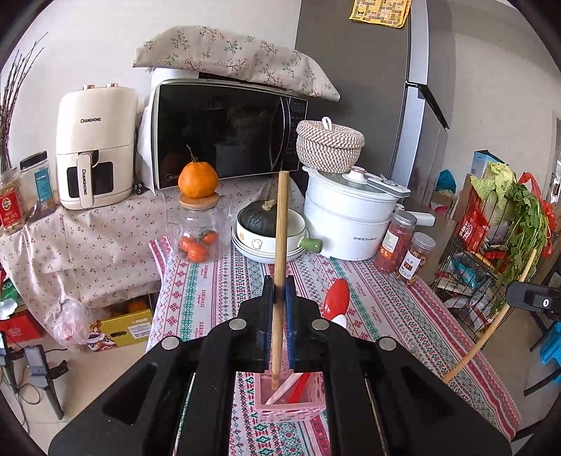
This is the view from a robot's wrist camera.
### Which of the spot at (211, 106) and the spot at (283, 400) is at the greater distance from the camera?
The spot at (211, 106)

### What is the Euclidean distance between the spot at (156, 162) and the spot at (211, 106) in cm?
17.8 centimetres

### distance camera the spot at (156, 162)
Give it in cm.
40.2 centimetres

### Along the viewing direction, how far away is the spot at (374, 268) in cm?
48.4 centimetres

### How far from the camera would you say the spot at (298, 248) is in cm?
45.0 centimetres

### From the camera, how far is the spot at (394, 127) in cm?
56.9 centimetres

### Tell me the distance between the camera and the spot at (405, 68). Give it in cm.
45.7 centimetres

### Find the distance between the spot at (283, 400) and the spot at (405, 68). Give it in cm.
85.2 centimetres

